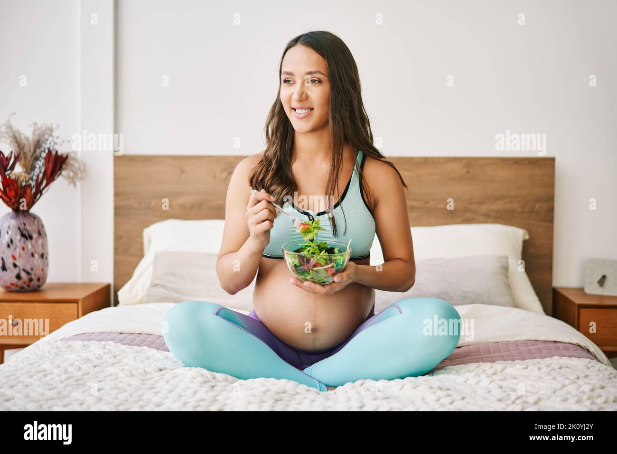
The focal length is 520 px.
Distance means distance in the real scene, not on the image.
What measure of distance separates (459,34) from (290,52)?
58.8 inches

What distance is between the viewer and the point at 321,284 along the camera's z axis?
1279 millimetres

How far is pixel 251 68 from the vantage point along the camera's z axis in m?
2.74

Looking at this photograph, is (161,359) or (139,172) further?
(139,172)

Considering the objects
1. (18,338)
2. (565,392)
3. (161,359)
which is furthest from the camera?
(18,338)

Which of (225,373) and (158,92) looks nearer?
(225,373)

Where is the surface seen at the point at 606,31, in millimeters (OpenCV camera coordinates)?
(1517, -997, 2652)

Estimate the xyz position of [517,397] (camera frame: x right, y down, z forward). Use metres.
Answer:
(0.46, 0.38, 1.15)

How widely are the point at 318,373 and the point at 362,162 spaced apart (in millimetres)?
628

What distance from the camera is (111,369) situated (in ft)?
4.40

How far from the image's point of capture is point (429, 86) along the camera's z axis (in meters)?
2.71

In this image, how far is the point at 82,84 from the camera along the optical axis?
8.92 feet

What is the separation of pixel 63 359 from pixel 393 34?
2.17 meters

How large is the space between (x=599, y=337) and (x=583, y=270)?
0.48 m

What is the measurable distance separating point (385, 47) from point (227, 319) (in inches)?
73.9

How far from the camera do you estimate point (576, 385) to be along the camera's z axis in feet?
4.01

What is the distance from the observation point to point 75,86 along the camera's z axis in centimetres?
277

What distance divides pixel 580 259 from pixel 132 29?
2646 mm

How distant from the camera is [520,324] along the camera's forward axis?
1.88 meters

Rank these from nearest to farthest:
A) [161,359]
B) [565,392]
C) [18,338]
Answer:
[565,392] → [161,359] → [18,338]

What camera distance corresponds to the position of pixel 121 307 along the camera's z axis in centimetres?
216

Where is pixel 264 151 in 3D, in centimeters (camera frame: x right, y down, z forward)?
(-14, -24, 165)

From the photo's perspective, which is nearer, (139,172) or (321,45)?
(321,45)
